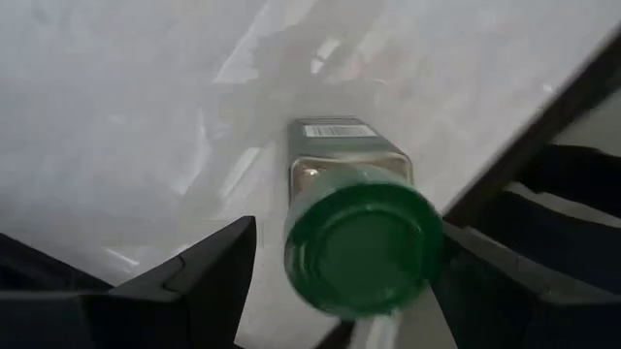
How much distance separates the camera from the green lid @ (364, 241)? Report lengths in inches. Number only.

3.1

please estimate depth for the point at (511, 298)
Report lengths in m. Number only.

0.064

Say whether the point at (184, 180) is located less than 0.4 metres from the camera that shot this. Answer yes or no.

yes

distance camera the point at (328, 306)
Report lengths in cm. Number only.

8.6

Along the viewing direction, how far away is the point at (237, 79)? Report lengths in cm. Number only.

17.4

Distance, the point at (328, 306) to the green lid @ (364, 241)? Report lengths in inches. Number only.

0.9

